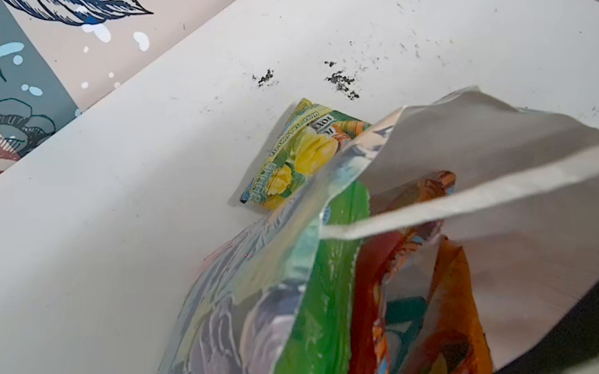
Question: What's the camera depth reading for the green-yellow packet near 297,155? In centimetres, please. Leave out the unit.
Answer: 43.9

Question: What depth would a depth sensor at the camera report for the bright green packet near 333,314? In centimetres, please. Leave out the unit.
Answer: 16.4

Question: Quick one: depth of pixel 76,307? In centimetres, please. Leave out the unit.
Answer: 40.7

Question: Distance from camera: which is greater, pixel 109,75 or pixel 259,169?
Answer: pixel 109,75

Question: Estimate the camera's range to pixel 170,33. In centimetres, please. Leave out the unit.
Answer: 59.1

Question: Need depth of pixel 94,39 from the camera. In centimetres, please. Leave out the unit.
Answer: 51.6

